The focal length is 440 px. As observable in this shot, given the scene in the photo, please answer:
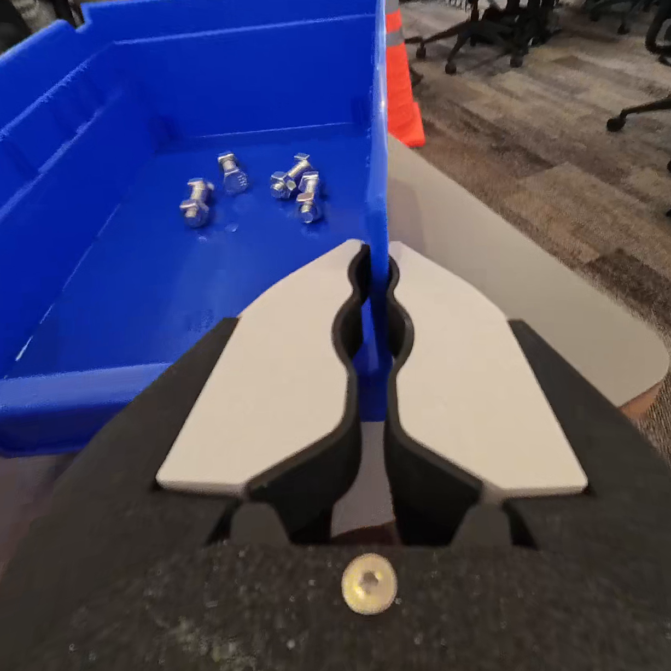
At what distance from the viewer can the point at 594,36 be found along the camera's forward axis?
99.57 inches

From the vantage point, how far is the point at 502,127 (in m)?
1.90

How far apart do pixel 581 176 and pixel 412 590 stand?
1.88 m

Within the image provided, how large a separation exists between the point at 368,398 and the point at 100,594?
97 millimetres

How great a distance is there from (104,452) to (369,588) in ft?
0.15

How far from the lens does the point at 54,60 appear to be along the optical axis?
26.8cm

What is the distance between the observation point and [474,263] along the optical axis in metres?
0.28

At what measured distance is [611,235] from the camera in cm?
131.6

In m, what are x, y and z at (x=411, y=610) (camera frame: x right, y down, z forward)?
(0.009, 0.029, 0.051)

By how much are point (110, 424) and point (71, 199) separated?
0.821 feet

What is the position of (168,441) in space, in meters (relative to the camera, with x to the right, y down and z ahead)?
(-0.026, 0.016, 0.075)

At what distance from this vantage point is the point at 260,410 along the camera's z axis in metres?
0.08

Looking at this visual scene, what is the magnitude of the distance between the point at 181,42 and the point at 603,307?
336 mm

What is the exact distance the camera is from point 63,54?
273 mm

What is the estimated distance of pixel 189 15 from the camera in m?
0.30

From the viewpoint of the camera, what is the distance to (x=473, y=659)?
0.05 metres

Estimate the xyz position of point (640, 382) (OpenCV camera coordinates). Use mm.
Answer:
(147, 21, 203)

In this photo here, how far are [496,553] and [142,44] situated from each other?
38.2cm
